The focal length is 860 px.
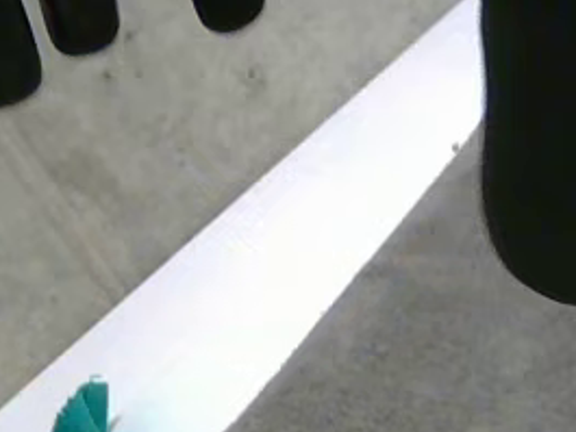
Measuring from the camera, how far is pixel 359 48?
0.82 metres

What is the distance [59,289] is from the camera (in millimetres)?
666

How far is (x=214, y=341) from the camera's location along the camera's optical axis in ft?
1.71

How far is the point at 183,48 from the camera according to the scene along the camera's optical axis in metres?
0.72

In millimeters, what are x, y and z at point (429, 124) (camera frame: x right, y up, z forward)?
(100, 66, 630)

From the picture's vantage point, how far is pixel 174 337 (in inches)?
22.04

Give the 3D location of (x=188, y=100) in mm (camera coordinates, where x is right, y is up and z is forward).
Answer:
(-87, 98, 727)

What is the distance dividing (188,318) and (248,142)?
23.0cm

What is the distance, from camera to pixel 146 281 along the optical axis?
0.70 m

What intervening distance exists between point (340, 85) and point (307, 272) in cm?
32.7

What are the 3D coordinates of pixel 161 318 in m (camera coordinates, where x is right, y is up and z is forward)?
(-0.091, -0.073, 0.605)

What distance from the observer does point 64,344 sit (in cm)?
66.8

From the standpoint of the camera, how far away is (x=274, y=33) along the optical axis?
30.47 inches

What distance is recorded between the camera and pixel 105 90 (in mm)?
687
